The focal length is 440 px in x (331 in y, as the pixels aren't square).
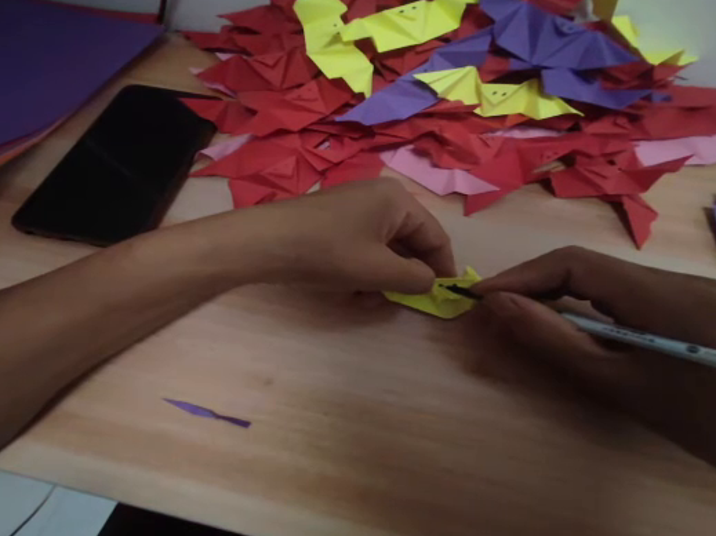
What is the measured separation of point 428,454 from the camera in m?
0.208

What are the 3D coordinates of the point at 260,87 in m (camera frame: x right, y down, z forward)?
(-0.068, -0.166, 0.286)

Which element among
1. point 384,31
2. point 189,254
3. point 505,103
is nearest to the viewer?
point 189,254

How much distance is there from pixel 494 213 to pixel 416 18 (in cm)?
16.5

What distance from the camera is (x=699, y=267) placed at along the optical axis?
0.935 feet

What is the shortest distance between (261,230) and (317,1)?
226mm

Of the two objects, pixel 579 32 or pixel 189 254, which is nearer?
pixel 189 254

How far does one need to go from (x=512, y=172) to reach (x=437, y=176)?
4.7 centimetres

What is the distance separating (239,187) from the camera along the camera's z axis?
0.251m

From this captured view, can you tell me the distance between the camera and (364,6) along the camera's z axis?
0.879 ft

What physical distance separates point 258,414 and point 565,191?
0.250m

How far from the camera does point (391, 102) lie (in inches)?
10.28

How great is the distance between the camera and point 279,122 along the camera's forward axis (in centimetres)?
26.6

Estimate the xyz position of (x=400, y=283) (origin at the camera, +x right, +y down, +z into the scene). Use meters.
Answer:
(0.017, 0.008, 0.196)

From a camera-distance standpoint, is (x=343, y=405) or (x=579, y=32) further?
(x=579, y=32)

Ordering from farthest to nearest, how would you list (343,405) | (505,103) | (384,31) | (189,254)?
(505,103), (384,31), (343,405), (189,254)

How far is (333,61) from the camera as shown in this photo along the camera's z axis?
0.264m

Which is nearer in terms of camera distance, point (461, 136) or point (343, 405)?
point (343, 405)

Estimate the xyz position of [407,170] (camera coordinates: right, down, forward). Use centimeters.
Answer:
(3.2, -8.6, 28.8)

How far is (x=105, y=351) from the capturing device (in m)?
0.173

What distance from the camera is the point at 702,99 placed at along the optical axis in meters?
0.318

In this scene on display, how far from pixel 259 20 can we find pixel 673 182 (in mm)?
325

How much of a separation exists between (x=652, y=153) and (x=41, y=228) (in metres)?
0.398
